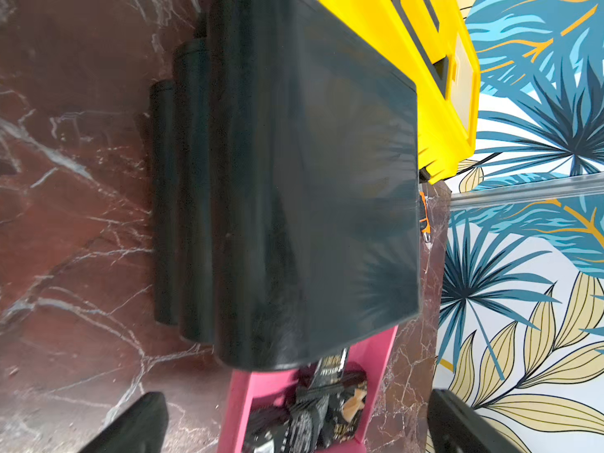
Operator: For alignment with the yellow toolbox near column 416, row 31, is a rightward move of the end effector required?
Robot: yep
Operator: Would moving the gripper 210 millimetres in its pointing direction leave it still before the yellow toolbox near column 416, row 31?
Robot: yep
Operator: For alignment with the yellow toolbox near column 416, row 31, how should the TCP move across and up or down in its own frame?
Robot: 119 millimetres to the right and 142 millimetres up
